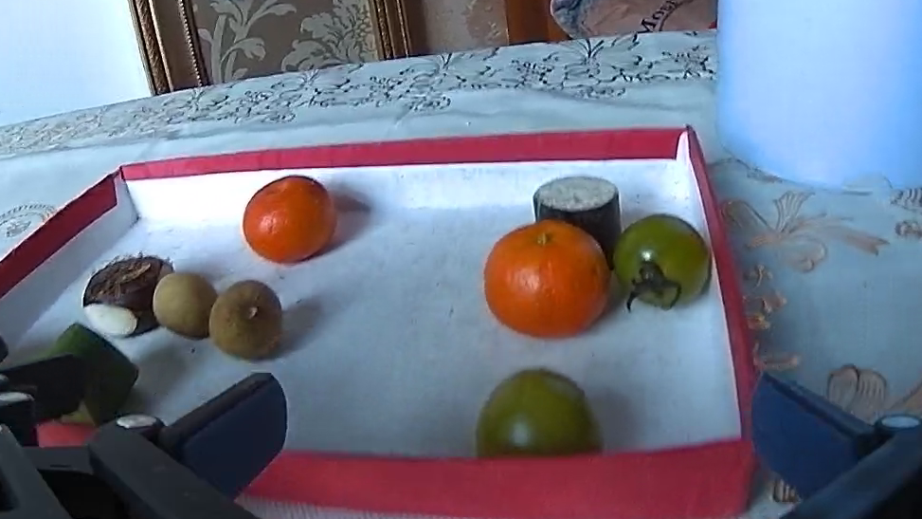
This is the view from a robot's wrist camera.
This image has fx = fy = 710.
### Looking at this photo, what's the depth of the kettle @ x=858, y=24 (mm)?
297 millimeters.

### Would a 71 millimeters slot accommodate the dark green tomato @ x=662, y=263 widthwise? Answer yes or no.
Yes.

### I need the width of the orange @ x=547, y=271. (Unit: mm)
43 millimeters.

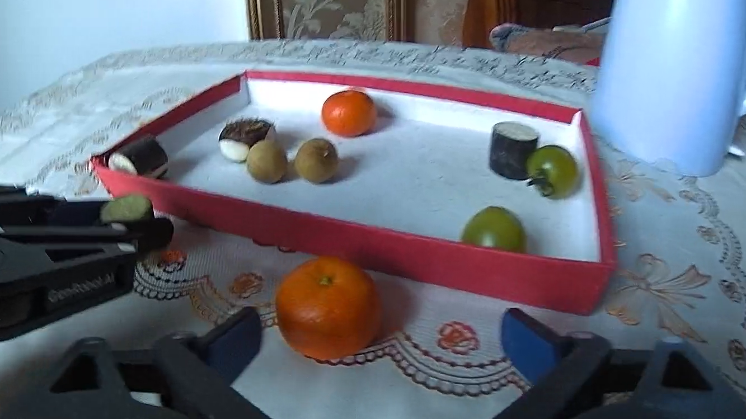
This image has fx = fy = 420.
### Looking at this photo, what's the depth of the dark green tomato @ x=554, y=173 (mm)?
242 millimeters.

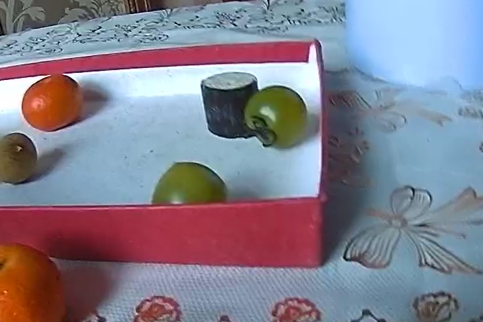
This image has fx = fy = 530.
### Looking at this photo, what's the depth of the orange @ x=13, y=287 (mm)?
180 millimeters.

